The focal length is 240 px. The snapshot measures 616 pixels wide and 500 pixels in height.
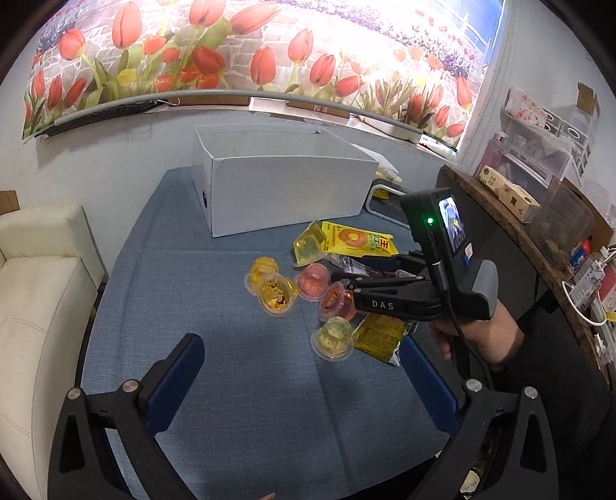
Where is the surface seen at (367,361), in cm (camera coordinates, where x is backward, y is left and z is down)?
(-23.8, -6.9, 10.4)

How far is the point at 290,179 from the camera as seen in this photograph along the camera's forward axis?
31.7 centimetres

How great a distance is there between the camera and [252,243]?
1.088 ft

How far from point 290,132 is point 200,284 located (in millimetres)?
384

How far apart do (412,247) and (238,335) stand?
354 millimetres

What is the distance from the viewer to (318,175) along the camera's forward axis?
335 millimetres

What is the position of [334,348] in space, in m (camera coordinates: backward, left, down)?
(-0.238, -0.032, 0.087)

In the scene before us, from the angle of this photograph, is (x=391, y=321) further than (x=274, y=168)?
No

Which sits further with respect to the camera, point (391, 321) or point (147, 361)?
point (391, 321)

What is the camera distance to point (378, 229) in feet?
1.44

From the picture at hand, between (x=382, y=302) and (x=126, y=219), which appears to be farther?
(x=126, y=219)

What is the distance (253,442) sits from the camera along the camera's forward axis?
0.16m

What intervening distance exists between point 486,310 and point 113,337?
0.34 meters

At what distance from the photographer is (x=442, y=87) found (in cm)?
50.0

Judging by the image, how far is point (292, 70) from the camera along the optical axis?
1.376ft

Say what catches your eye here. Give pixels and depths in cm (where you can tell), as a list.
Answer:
- white open box (285, 185): 32.0 cm
- cream sofa (34, 307)
- blue tablecloth (238, 384): 19.3 cm
- pale jelly cup (334, 338): 23.8 cm

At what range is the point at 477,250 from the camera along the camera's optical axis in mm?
1057

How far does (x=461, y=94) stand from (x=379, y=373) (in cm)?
90.8
